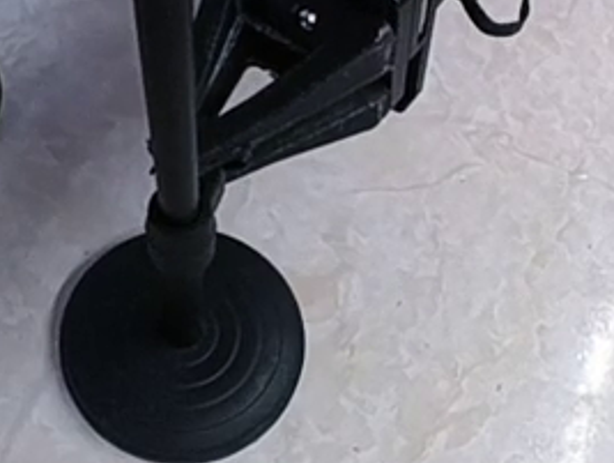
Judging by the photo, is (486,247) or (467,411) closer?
(467,411)

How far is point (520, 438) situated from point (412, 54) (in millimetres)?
202

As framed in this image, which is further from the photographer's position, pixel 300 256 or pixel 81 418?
pixel 300 256

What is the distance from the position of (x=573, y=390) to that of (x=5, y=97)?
1.117 feet

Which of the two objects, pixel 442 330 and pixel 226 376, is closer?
pixel 226 376

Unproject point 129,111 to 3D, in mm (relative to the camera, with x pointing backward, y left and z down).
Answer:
(-431, 96, -65)

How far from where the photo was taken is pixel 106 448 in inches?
13.80

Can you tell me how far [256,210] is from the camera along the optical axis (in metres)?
0.414

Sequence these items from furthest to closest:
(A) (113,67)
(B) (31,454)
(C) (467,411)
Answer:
(A) (113,67) → (C) (467,411) → (B) (31,454)

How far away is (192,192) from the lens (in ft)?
0.748

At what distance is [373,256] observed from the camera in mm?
411

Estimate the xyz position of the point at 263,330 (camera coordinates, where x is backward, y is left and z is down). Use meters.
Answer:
(-0.372, 0.020, 0.045)

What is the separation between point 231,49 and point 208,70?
0.013m

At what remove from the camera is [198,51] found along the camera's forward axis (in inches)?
9.81

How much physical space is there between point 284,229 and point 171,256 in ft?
0.506

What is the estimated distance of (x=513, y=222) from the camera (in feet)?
1.409

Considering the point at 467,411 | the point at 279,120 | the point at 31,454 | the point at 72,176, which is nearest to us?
the point at 279,120

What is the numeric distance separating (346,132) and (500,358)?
17.3 centimetres

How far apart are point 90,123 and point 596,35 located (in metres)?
0.324

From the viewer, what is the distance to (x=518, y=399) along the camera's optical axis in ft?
1.265

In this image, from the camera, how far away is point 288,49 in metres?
0.257

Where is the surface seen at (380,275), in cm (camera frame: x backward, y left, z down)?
(-40.6, -3.7, 2.2)

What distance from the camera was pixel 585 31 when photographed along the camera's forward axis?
1.644 ft
